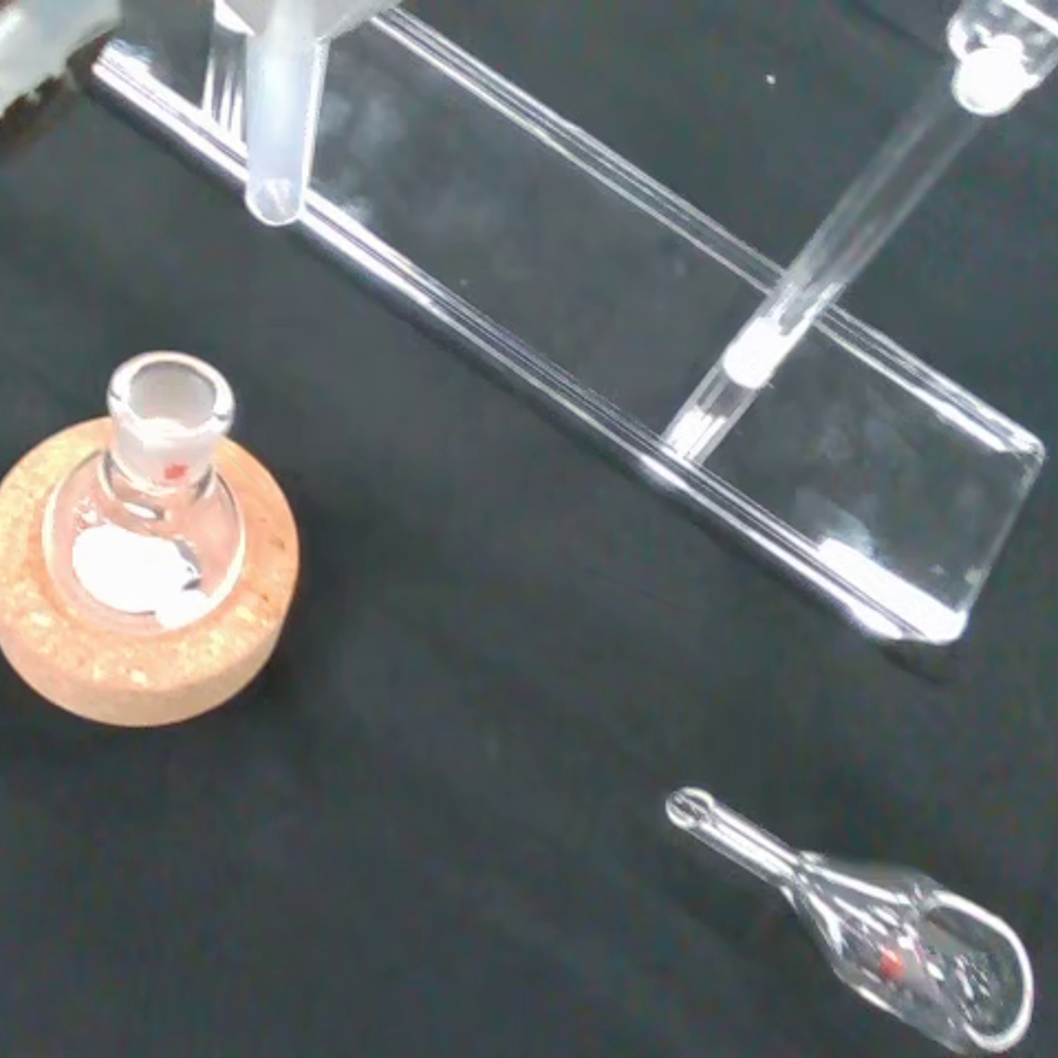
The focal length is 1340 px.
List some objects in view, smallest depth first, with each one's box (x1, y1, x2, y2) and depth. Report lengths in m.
1. glass funnel adapter: [42, 353, 245, 635]; 0.339 m
2. glass funnel adapter: [666, 789, 1034, 1054]; 0.363 m
3. clear acrylic rack: [93, 0, 1045, 644]; 0.447 m

